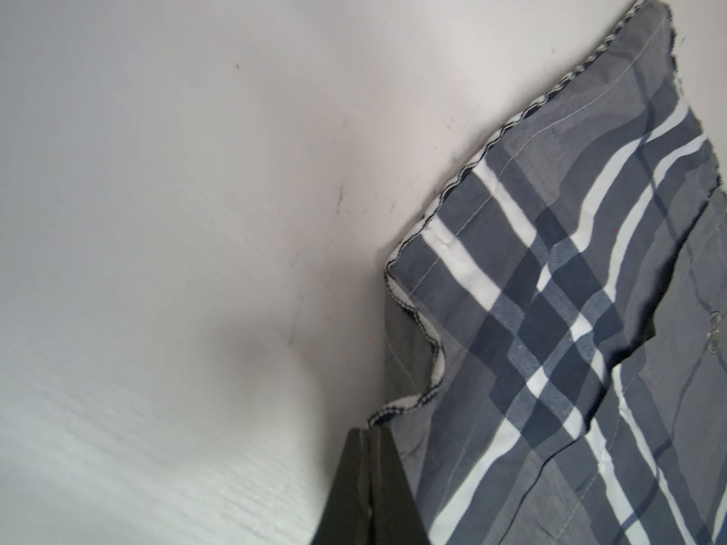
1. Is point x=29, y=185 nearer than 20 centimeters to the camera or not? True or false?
true
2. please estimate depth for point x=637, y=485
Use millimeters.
roughly 212 millimeters
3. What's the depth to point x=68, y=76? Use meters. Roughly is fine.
roughly 0.10 meters
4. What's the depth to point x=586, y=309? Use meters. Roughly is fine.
roughly 0.18 meters
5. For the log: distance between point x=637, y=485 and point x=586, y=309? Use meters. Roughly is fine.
roughly 0.13 meters
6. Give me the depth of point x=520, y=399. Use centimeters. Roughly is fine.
roughly 16 centimeters
